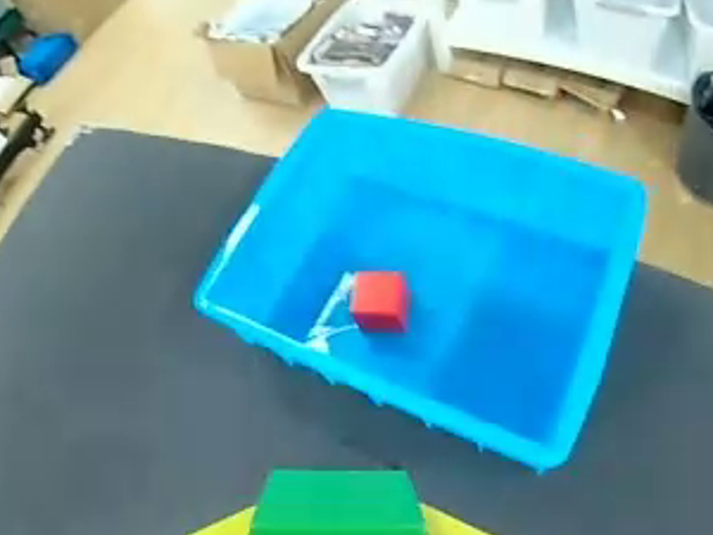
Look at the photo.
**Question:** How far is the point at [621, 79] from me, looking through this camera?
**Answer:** Approx. 116.0 cm.

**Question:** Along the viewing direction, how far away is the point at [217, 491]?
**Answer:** Approx. 29.6 cm.

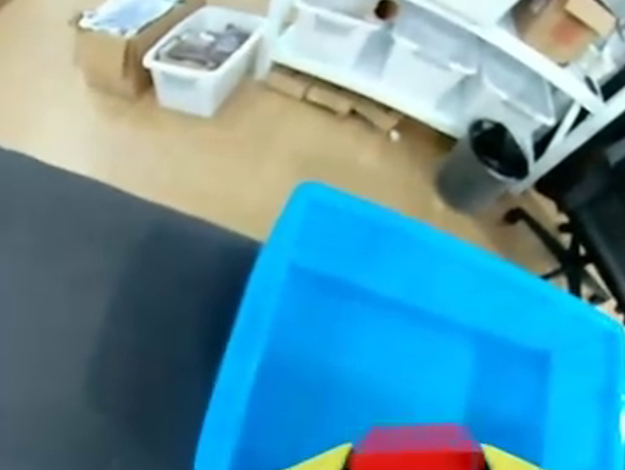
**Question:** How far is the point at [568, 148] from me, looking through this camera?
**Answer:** Approx. 105.7 cm.

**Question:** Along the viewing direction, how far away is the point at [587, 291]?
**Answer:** Approx. 119.2 cm.

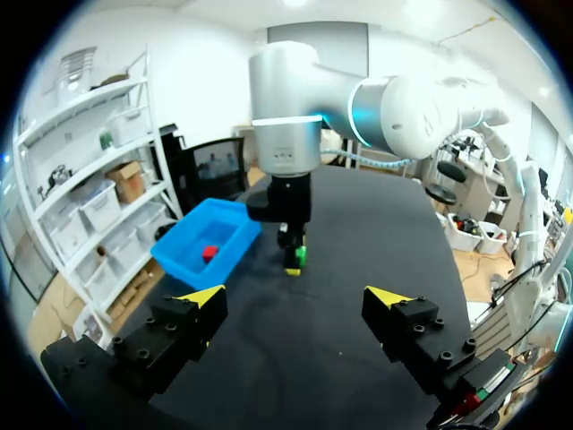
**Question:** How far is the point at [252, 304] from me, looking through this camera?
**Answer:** Approx. 30.8 cm.

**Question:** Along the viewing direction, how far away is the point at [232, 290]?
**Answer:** Approx. 32.9 cm.

